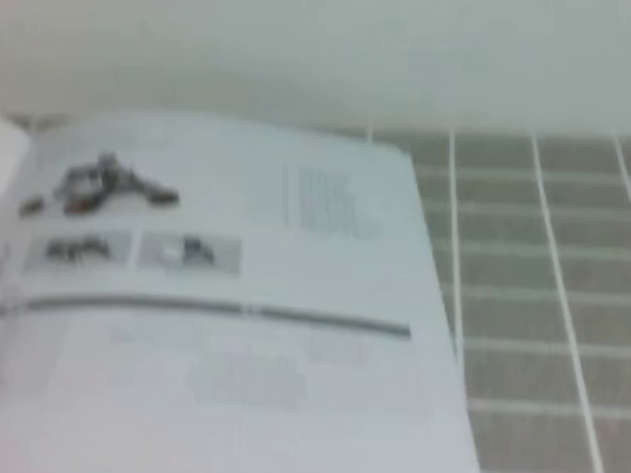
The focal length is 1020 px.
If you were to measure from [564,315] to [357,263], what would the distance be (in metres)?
0.10

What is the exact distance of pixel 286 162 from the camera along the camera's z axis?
1.789ft

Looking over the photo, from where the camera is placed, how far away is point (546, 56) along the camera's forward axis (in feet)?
1.94

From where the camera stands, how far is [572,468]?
0.39m

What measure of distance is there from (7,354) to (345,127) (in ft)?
0.94

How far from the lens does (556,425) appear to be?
404 mm

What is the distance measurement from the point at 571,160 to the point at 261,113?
188 millimetres

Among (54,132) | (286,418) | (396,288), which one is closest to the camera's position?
(286,418)

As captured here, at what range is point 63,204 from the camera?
491 millimetres

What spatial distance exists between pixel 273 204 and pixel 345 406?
5.58 inches

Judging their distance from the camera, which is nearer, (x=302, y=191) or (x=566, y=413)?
(x=566, y=413)

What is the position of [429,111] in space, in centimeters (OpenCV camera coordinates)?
(7.0, -7.6, 61.5)

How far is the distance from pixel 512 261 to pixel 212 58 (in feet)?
0.72

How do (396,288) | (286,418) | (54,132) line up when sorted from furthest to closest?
(54,132)
(396,288)
(286,418)

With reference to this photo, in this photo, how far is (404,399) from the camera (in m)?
0.41

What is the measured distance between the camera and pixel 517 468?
383 mm

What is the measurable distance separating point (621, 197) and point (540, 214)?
5.4 centimetres

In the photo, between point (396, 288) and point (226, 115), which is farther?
point (226, 115)

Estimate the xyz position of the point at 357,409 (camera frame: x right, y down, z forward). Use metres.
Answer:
(0.016, 0.066, 0.394)

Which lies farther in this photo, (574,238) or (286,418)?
(574,238)

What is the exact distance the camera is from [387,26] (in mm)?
583

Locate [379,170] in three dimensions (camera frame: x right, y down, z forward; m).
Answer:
(0.035, -0.036, 0.564)

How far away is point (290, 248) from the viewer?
18.71 inches
